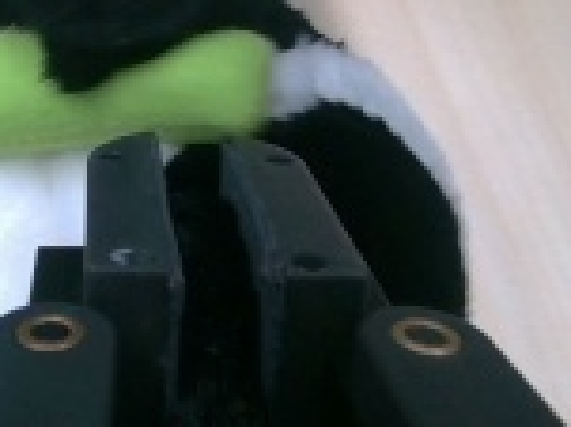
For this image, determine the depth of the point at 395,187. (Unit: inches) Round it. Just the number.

5

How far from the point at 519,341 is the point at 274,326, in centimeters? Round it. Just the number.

17

